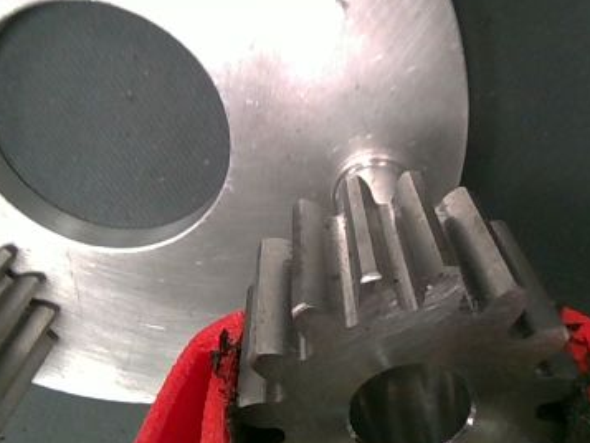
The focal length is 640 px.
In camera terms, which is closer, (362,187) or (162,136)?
(362,187)

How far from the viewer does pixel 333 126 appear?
0.388ft

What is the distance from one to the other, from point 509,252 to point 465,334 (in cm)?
1.4

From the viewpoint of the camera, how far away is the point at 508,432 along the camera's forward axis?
0.266 feet

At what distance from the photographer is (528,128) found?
12.0 cm

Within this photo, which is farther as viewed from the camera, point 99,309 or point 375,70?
point 99,309

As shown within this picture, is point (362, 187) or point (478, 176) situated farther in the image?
point (478, 176)

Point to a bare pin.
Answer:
[364, 171]

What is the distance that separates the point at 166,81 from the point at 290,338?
0.066 m

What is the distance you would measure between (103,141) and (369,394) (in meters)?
0.077

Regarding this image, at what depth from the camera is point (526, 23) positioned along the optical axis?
0.361 feet

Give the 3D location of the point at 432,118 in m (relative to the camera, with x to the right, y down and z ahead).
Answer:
(0.026, -0.019, 0.116)

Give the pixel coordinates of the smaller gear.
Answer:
[394,374]

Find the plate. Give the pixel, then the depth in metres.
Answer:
(286,52), 0.111 metres

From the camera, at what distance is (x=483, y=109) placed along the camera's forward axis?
119 millimetres

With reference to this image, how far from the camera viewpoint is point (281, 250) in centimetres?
9.0

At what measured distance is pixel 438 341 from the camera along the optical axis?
0.074 meters

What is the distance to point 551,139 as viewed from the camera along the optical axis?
12.1 centimetres

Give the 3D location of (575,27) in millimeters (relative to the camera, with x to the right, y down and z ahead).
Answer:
(52, -35, 110)

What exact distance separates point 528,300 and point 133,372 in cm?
10.6
